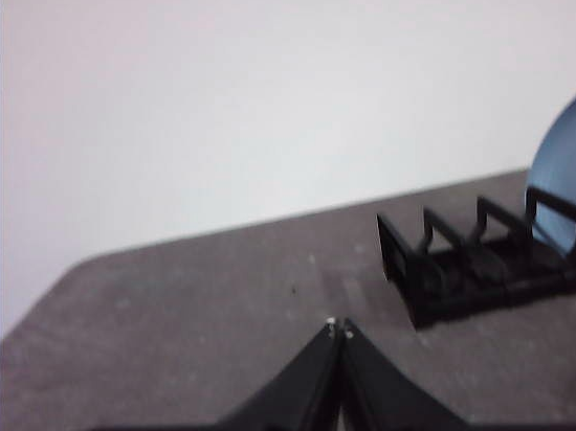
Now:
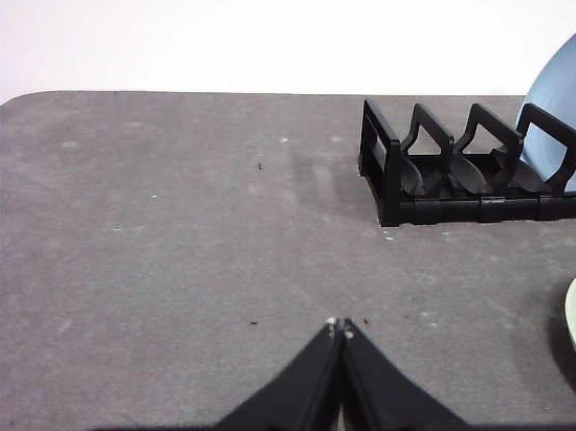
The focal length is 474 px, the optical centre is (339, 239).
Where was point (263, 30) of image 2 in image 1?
[278, 164]
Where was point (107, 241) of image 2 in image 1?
[166, 394]
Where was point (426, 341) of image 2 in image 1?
out of view
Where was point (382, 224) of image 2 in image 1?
[416, 328]
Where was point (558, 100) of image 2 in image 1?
[559, 176]
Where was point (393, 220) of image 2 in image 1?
[425, 321]
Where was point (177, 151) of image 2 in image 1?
[218, 290]
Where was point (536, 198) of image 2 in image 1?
[560, 275]
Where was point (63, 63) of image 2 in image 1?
[110, 228]
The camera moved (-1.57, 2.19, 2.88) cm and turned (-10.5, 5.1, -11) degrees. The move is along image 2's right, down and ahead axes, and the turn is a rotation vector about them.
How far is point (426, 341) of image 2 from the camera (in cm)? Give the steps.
In image 1: out of view, so can't triangulate
Depth by eye ≈ 29.7 cm
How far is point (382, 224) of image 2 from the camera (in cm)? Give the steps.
In image 1: (416, 328)
Lens distortion: small
With the camera's turn undone = (416, 328) rotated by (10.5, -5.1, 11) degrees = (363, 249)
Disparity in y = 249 - 224 = 25 px
Pixels from centre = 249 - 239 = 10 px
Depth = (focal length * move down - pixels from centre * move ahead) / disparity = (474 * 2.19 - 10 * 2.88) / 25 = (1038.06 - 28.8) / 25 = 1009.26 / 25 = 40.4 cm
